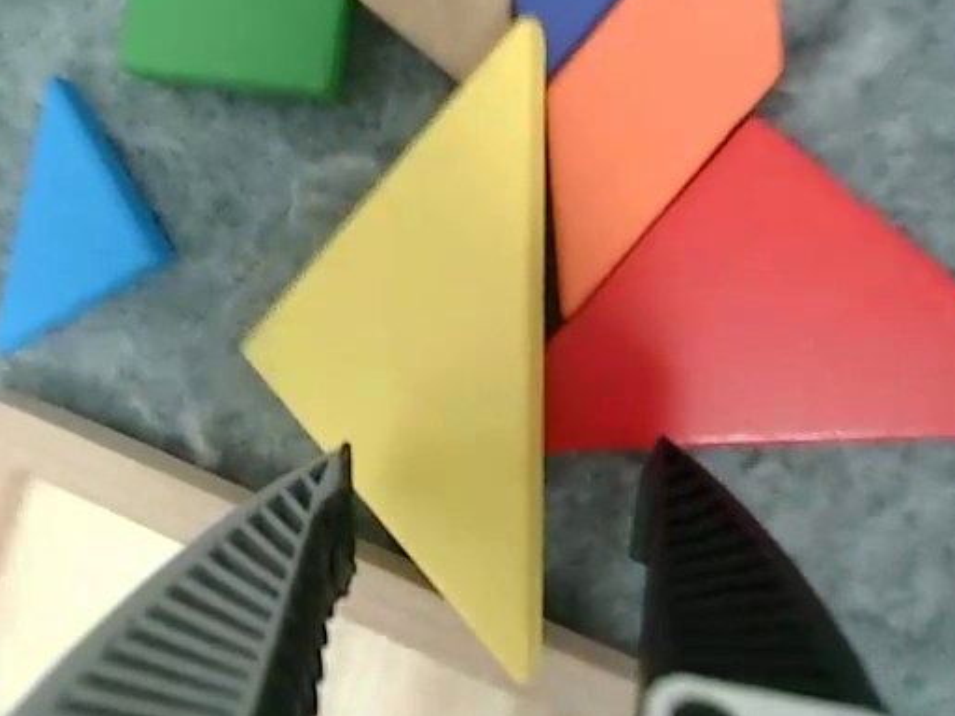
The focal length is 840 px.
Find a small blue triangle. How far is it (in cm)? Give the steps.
Pixel: (92, 239)
Opposite edges: (22, 214), (171, 248)
Apparent size = √((171 - 22)² + (248 - 214)²) = 153 px
True size ≈ 2.5 cm
Depth = focal length · true size / apparent size = 840 · 2.5 / 153 = 13.7 cm
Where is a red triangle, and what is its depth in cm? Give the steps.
Pixel: (771, 314)
Opposite edges: (784, 137), (796, 441)
Apparent size = √((796 - 784)² + (441 - 137)²) = 304 px
True size ≈ 4.5 cm
Depth = focal length · true size / apparent size = 840 · 4.5 / 304 = 12.4 cm
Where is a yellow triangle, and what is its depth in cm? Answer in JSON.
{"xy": [401, 347], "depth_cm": 12.9}
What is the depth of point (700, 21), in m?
0.123
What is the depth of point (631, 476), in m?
0.138
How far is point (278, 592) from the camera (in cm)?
9.4
